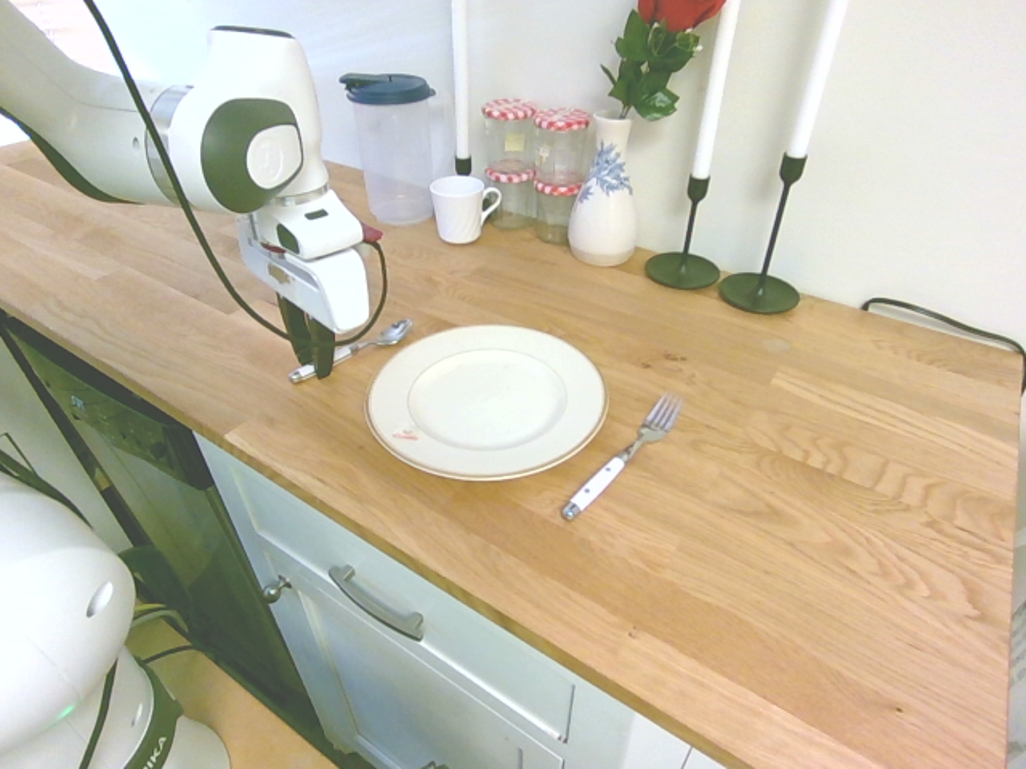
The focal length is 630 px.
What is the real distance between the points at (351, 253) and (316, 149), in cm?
9.7
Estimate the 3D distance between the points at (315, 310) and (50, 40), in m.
0.28
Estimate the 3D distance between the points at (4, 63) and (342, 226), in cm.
25.1
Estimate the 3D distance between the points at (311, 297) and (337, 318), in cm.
4.4
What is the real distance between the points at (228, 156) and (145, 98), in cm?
7.8
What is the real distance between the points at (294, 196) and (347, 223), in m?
0.05
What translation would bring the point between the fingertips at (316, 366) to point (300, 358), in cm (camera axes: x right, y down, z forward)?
-2.0, -0.9, 0.3
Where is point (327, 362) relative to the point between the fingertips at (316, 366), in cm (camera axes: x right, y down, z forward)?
2.2, -0.3, -3.1
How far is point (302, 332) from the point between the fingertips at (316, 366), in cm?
4.2
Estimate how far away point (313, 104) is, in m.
0.56
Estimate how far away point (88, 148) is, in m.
0.47
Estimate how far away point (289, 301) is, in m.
0.69
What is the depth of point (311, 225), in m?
0.57
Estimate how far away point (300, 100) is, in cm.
53.8
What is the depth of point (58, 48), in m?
0.44
